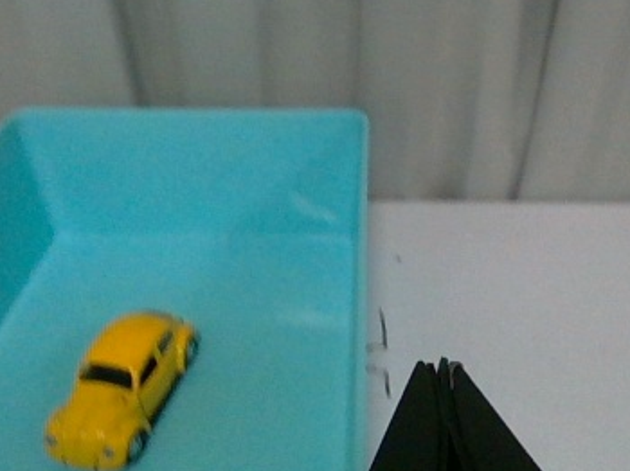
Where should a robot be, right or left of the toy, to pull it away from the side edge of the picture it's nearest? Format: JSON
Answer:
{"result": "right"}
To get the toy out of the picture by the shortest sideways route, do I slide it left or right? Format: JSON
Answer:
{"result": "left"}
